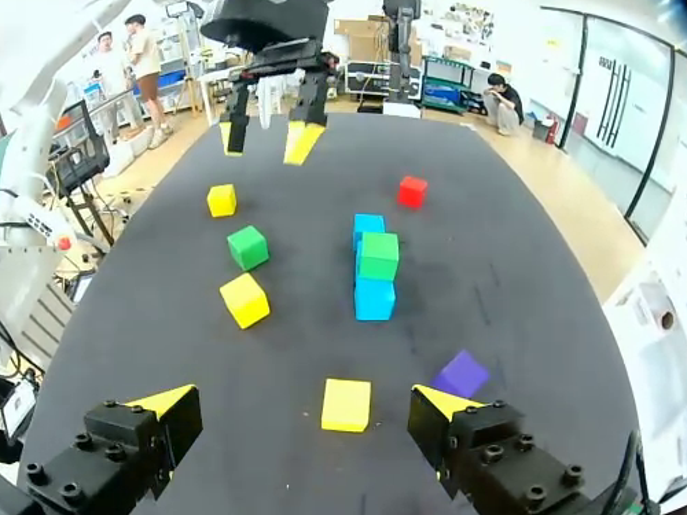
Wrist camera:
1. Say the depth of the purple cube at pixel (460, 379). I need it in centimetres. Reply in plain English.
In this image, the depth of the purple cube at pixel (460, 379) is roughly 18.3 centimetres.
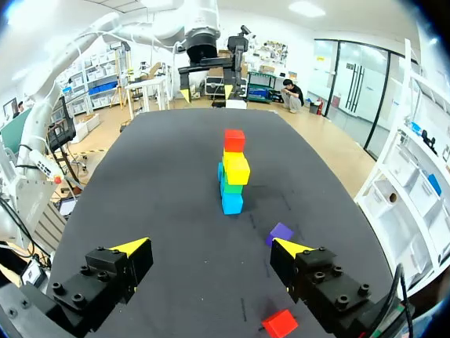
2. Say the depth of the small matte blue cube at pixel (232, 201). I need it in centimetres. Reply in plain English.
In this image, the depth of the small matte blue cube at pixel (232, 201) is roughly 27.6 centimetres.
